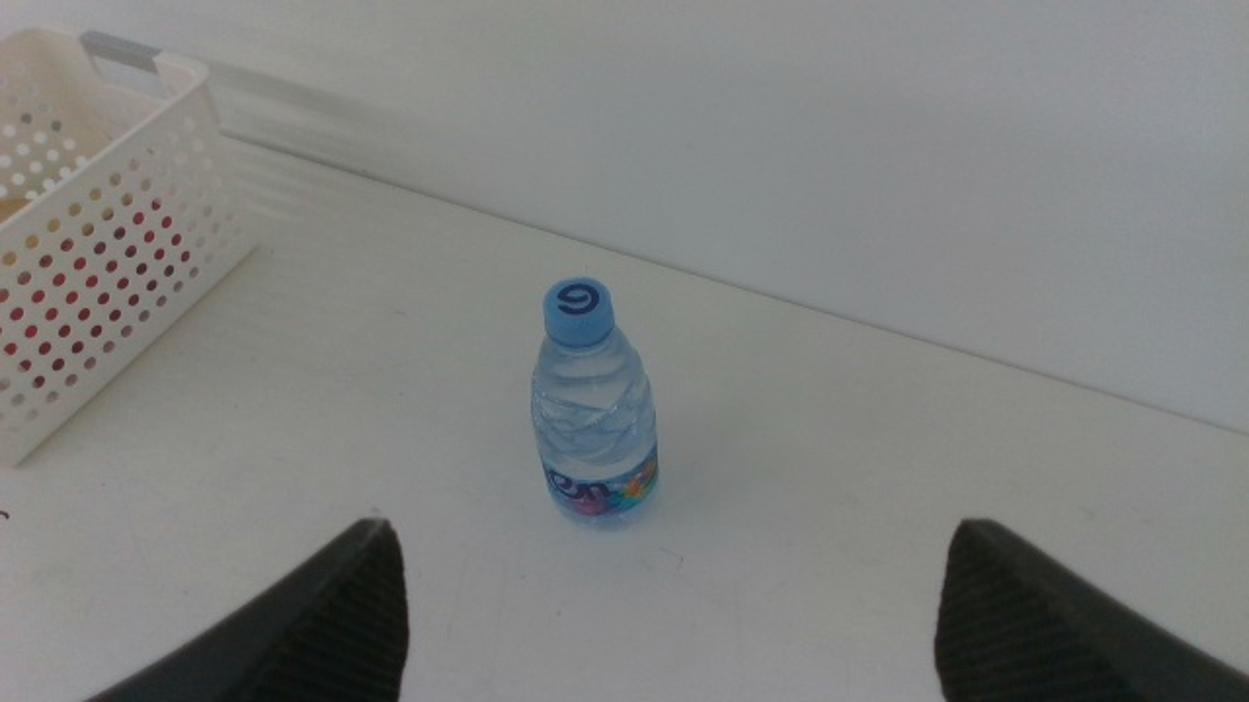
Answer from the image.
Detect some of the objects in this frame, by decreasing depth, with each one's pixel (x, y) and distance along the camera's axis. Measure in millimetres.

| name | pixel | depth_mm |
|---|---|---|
| white plastic basket | [129, 215] | 547 |
| clear plastic water bottle | [592, 408] | 418 |

